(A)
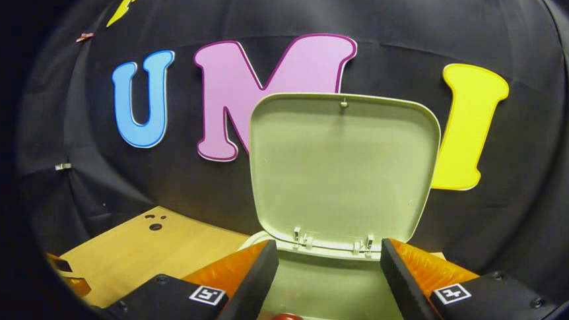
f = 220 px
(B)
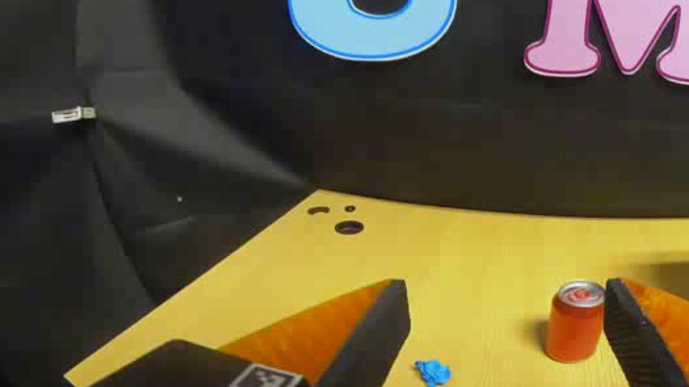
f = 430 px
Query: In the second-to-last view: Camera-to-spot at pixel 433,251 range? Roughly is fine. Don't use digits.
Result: Forty-five centimetres.
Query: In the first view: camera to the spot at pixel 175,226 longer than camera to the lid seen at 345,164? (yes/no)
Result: Yes.
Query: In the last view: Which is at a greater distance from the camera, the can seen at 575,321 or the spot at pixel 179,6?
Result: The spot at pixel 179,6.
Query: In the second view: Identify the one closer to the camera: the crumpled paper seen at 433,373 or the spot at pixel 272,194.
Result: The crumpled paper seen at 433,373.
